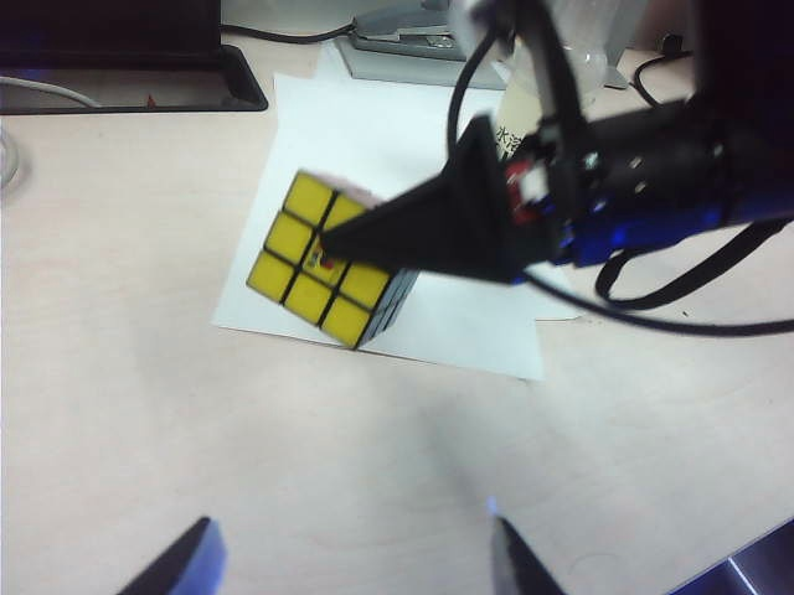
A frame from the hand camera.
**Looking at the image, how far left or right of the fingertips is the bottle at [583, 21]? [centimetres] Reply in plain English.**
In the left-right direction, the bottle at [583, 21] is displaced from the claw by 12.0 cm right.

**How far ahead of the fingertips, along the gripper's axis, is the bottle at [583, 21]? [centimetres] Reply in plain English.**
The along-axis distance from the fingertips to the bottle at [583, 21] works out to 34.6 cm.

**Looking through the wrist camera, do I go up or down to face the bottle at [583, 21] head-on? Reply in plain English.**
To face the bottle at [583, 21] head-on, the arm should shift in its camera frame up.

**Do you know how far the fingertips are from the cube at [354, 300]? [centimetres] Reply in plain English.**
The cube at [354, 300] lies roughly 14.5 cm from the fingertips.

